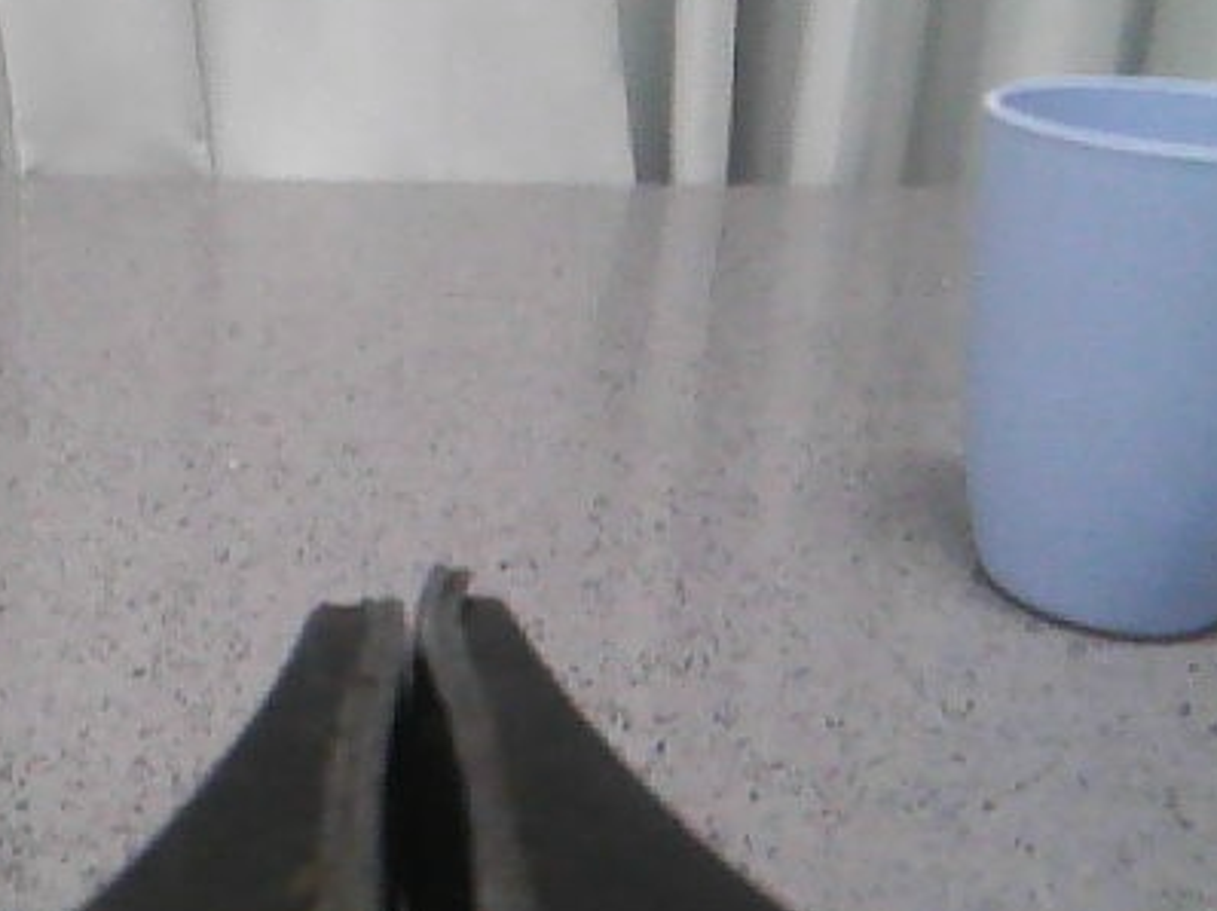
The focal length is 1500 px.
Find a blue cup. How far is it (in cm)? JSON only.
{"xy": [1175, 233], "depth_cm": 27.8}
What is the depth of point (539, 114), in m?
0.68
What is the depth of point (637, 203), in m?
0.66
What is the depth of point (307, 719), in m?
0.10
